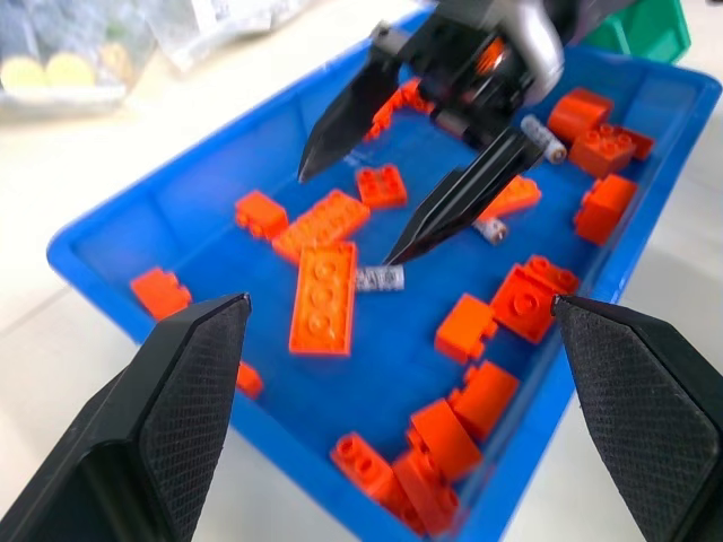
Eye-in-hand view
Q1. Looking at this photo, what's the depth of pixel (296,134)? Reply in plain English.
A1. Pixel (296,134) appears at a camera distance of 30.2 cm.

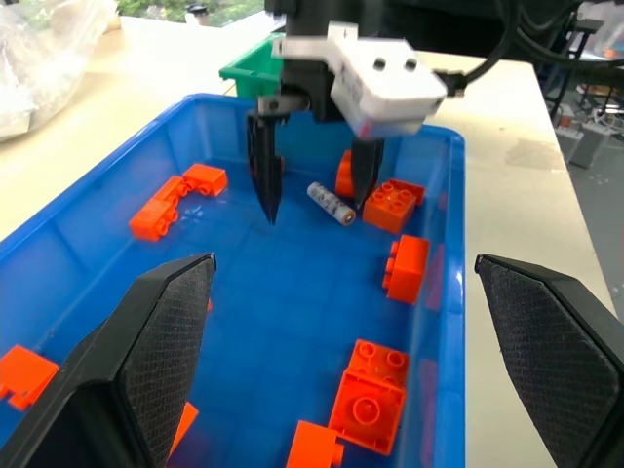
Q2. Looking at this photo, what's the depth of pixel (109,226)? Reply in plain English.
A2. Pixel (109,226) appears at a camera distance of 25.3 cm.

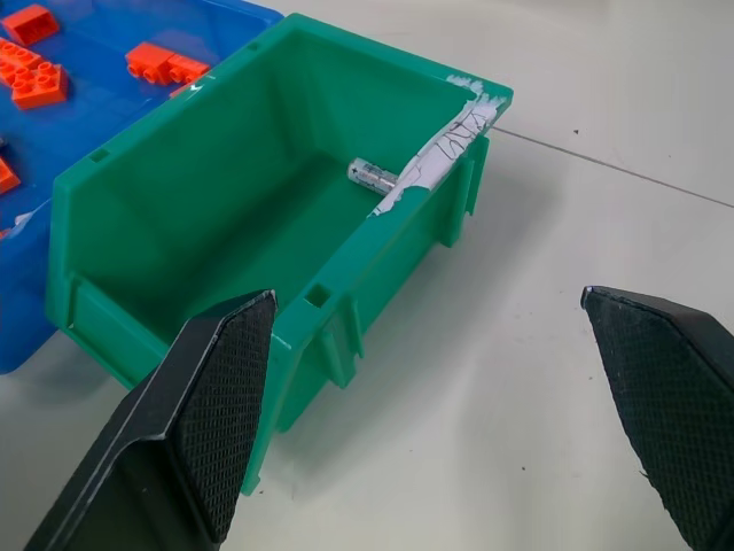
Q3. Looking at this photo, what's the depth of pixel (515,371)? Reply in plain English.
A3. Pixel (515,371) appears at a camera distance of 20.4 cm.

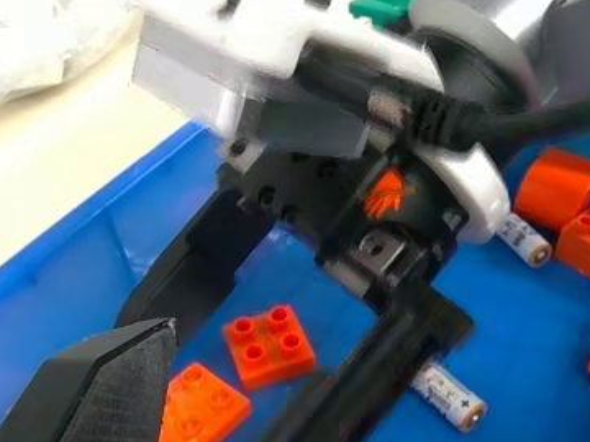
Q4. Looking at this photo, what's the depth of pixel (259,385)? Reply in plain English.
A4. Pixel (259,385) appears at a camera distance of 24.3 cm.

